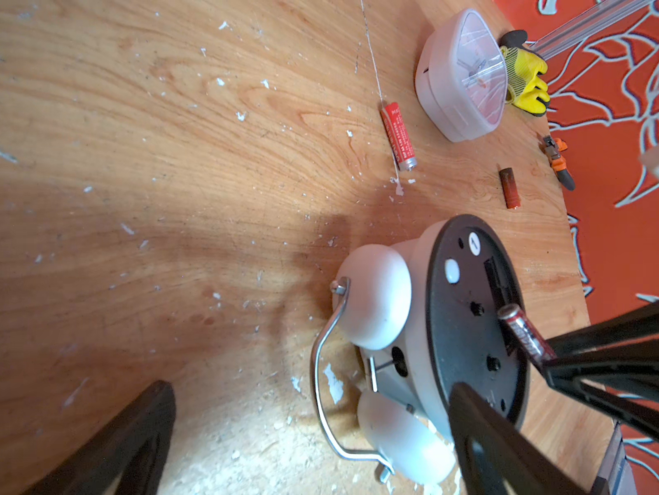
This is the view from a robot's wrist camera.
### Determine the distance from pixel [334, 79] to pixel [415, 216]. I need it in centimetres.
11.5 centimetres

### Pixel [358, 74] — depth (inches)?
8.2 inches

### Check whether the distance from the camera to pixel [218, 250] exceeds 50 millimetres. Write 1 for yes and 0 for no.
1

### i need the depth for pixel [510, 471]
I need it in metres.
0.069 metres

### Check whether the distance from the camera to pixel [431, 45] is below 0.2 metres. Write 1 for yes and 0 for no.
0

